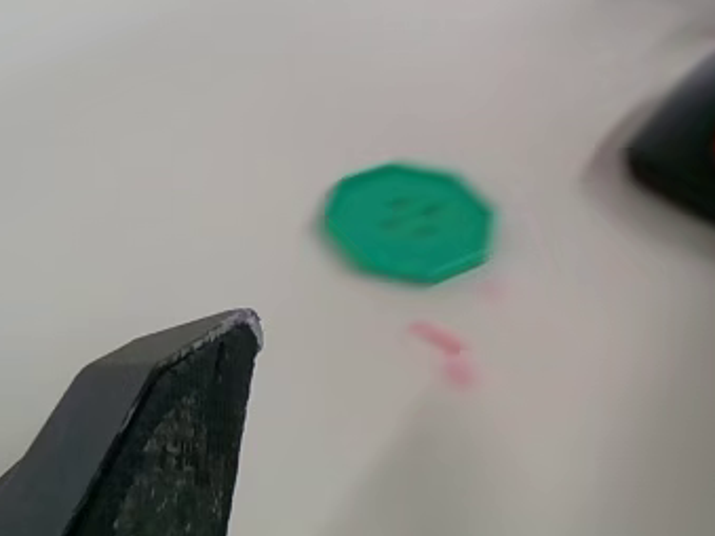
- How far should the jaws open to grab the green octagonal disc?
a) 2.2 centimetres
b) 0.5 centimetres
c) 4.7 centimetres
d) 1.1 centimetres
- c) 4.7 centimetres
